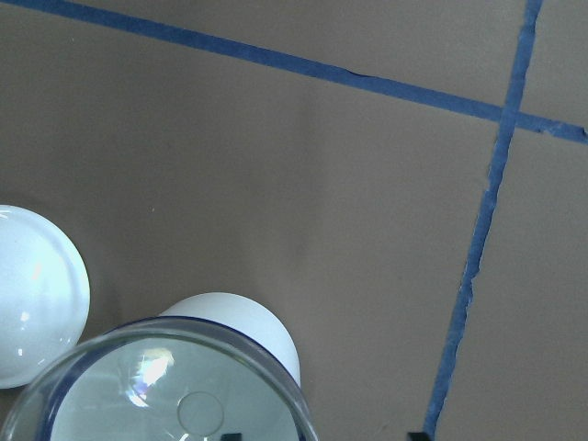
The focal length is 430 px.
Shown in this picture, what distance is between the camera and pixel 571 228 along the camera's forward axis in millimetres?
258

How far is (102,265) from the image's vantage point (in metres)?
0.260

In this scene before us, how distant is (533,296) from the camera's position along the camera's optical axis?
0.849 feet

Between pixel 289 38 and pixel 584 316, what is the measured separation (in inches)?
9.73

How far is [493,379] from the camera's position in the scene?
10.19 inches

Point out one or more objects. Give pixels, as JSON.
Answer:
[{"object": "cup", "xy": [241, 317]}, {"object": "funnel", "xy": [175, 396]}]

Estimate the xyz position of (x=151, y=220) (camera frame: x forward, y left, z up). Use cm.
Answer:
(25.9, 8.7, 0.1)

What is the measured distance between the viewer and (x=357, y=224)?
25.9 cm

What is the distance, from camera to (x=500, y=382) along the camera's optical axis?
259mm

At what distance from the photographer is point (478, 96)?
0.258m

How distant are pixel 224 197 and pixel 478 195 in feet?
0.504

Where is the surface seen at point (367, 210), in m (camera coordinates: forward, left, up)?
(0.259, -0.044, 0.007)

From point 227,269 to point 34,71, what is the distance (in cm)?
17.0

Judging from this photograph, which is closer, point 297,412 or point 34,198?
point 297,412

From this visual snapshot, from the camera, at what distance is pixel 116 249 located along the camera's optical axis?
25.9 centimetres

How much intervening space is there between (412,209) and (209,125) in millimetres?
133

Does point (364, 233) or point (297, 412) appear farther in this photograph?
point (364, 233)

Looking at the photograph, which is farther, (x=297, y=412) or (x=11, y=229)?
(x=11, y=229)
